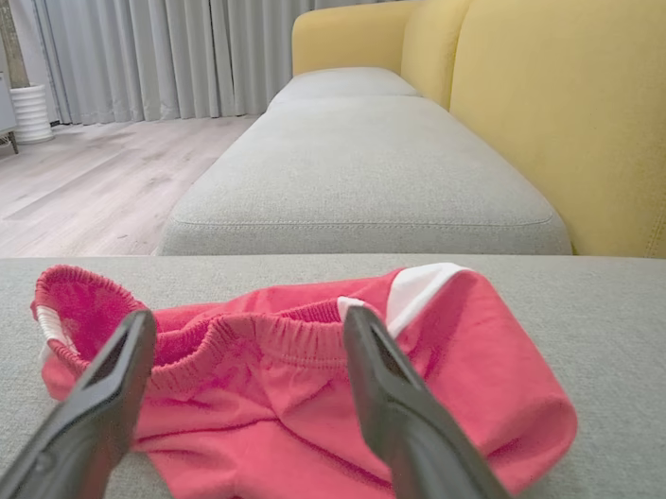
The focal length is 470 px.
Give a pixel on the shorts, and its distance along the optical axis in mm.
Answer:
(300,438), 173 mm

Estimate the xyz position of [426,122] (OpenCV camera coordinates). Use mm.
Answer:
(200, -280, 1117)

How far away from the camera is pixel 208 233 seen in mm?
630

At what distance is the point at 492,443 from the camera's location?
17.0 centimetres

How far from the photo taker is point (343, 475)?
0.549 feet

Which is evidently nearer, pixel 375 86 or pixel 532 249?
pixel 532 249

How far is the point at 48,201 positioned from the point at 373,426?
2.069 metres

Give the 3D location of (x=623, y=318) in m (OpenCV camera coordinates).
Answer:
(0.188, 0.046, 0.340)

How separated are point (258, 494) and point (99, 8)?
4.072 meters

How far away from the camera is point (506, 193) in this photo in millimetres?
691

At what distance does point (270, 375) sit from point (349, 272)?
0.732ft

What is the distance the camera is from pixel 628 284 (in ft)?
1.293

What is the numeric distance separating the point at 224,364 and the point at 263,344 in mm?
20

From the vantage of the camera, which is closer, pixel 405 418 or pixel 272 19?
pixel 405 418

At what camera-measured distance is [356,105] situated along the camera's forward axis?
1.327m

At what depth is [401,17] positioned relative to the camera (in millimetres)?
2599

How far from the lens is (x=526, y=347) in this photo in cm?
18.6

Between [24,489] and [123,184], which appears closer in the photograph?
[24,489]
